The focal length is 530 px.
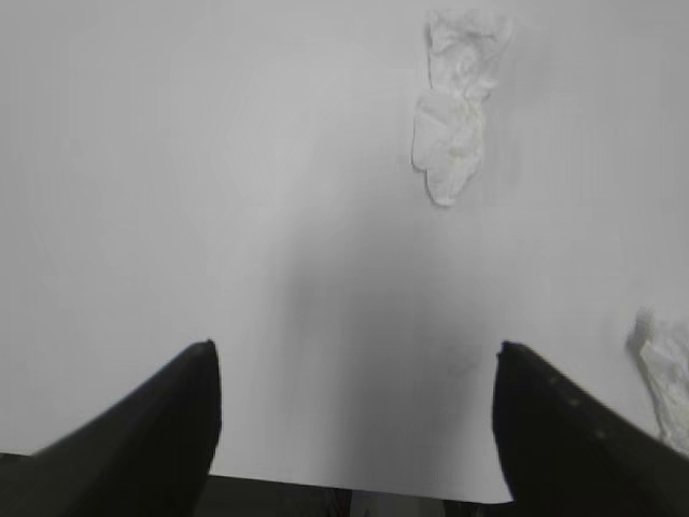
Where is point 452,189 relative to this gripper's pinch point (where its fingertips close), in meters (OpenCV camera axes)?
(0.055, -0.062, 0.168)

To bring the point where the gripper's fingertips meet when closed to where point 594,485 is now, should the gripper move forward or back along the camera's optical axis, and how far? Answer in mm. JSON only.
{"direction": "back", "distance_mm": 45}

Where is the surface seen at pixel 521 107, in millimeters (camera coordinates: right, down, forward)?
(96, -75, 293)

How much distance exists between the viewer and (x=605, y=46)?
288 millimetres

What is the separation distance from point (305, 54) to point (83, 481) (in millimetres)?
267

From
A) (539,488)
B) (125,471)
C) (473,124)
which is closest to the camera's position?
(125,471)

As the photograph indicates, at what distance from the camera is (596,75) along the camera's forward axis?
0.951ft

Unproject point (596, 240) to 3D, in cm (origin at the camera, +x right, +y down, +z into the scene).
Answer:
(14.0, -0.2, 29.9)

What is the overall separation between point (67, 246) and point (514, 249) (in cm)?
26.1

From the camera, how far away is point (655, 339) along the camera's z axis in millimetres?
303

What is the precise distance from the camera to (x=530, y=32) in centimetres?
28.9

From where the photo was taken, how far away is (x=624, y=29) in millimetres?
287

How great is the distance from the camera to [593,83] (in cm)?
29.0

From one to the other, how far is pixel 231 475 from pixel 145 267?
0.136 metres

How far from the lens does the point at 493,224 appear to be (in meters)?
0.301

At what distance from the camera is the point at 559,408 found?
8.9 cm

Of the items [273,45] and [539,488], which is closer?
[539,488]

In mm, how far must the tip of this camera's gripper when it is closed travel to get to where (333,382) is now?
201

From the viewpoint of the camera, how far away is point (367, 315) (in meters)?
0.309

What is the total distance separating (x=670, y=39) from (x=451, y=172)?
13.7 centimetres

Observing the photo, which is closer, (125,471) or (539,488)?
(125,471)

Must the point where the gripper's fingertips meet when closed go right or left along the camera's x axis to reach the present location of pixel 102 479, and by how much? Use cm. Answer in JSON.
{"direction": "left", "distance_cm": 3.4}

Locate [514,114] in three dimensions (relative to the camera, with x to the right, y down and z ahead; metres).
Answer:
(0.092, -0.071, 0.294)

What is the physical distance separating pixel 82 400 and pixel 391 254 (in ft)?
0.679

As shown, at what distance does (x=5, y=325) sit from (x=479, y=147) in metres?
0.298

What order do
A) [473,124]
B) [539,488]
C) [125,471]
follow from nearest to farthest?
[125,471], [539,488], [473,124]
